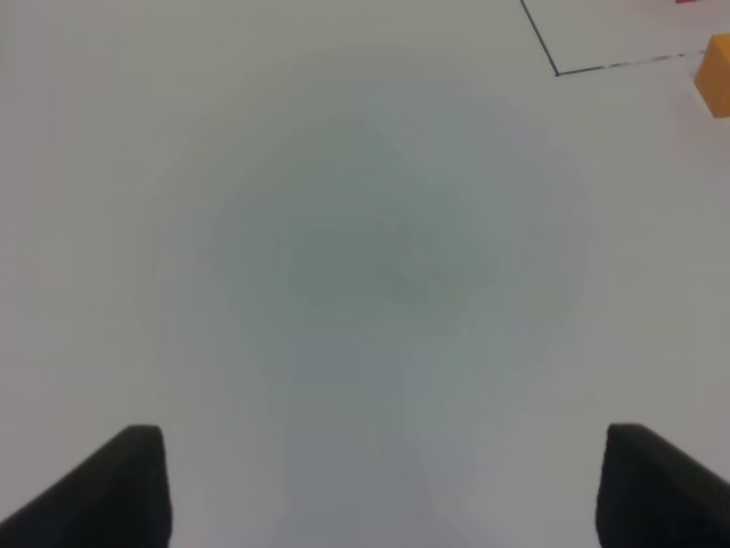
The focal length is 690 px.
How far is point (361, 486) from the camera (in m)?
0.35
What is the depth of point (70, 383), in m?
0.40
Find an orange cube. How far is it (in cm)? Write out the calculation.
Location: (716, 75)
Edge pixels: (712, 35), (712, 114)
Apparent size = 114 - 35 = 79 px
Real size ≈ 5.5 cm
Depth = focal length × real size / apparent size = 690 × 5.5 / 79 = 48.0 cm
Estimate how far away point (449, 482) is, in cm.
35.1
